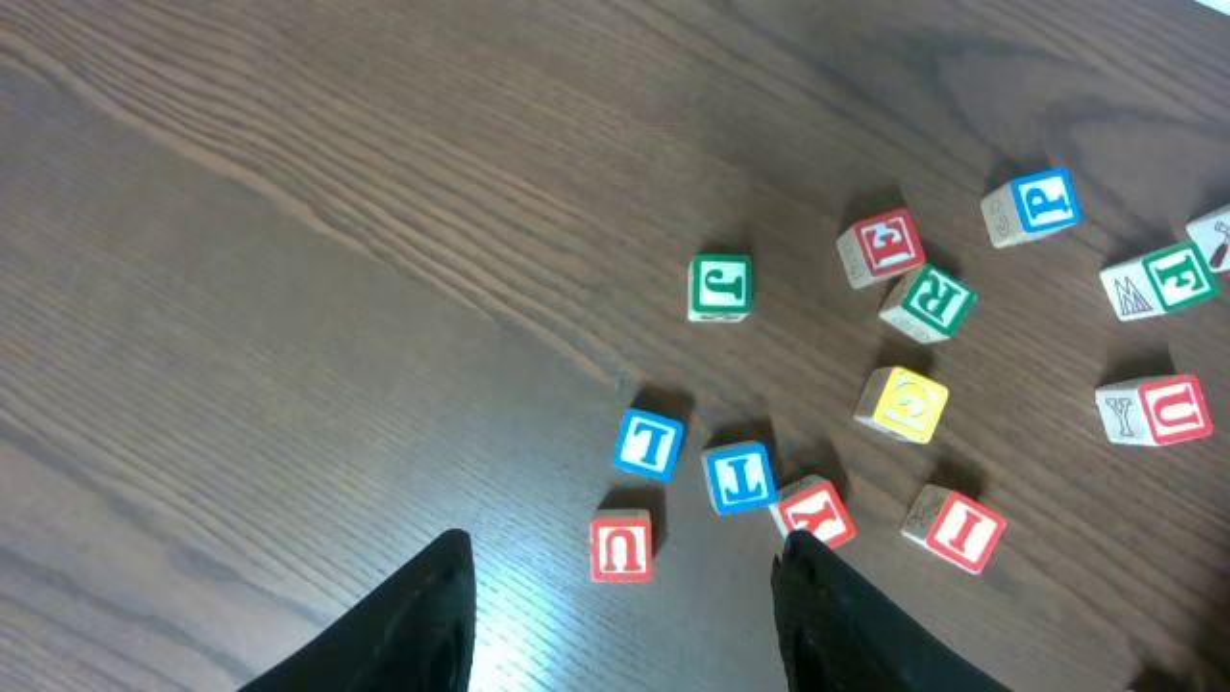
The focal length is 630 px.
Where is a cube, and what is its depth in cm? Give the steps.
Pixel: (954, 527)
Edges: (938, 556), (968, 498)
Size in the image = sqrt((968 - 938)^2 + (556 - 498)^2) = 65 px
Real size ≈ 3.2 cm
Depth = focal length * real size / size in the image = 630 * 3.2 / 65 = 31.0 cm
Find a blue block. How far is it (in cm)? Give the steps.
Pixel: (650, 433)
Edges: (640, 476), (657, 416)
Size in the image = sqrt((657 - 640)^2 + (476 - 416)^2) = 62 px
Real size ≈ 3.0 cm
Depth = focal length * real size / size in the image = 630 * 3.0 / 62 = 30.5 cm
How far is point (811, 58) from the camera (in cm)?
36.1
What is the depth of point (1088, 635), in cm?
32.4
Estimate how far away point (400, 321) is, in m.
0.354
